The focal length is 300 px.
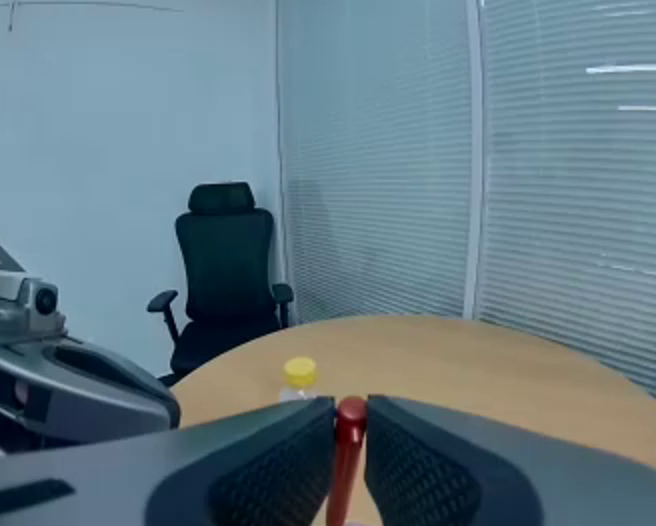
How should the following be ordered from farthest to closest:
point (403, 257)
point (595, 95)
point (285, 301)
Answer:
point (285, 301), point (403, 257), point (595, 95)

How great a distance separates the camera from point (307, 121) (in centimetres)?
136.5

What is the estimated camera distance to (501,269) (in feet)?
2.62

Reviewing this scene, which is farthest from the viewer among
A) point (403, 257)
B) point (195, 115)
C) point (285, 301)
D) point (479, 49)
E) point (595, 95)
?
point (195, 115)

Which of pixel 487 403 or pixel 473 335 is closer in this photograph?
pixel 487 403

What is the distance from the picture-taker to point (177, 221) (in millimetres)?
1603

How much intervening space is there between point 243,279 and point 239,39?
1.49 meters

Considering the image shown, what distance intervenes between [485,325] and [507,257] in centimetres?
21.4

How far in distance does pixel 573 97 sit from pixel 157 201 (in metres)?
1.86

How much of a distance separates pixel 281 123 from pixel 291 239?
0.65 metres

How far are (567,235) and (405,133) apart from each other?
23.85 inches

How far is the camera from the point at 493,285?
83.1cm

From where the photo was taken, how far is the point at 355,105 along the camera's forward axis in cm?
110.8

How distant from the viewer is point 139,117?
1.40 metres

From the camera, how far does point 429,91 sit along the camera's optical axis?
0.85 m

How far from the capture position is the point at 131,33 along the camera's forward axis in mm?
1249

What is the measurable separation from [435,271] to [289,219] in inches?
36.46

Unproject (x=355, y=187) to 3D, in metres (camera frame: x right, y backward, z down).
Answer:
(0.109, -1.201, -0.310)

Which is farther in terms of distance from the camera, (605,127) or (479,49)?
(479,49)

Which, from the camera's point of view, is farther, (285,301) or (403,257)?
(285,301)

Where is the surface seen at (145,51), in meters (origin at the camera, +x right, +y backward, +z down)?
(-1.040, -1.322, -1.157)

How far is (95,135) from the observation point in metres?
1.30

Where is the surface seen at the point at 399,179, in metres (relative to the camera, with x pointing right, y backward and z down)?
(0.250, -1.021, -0.297)
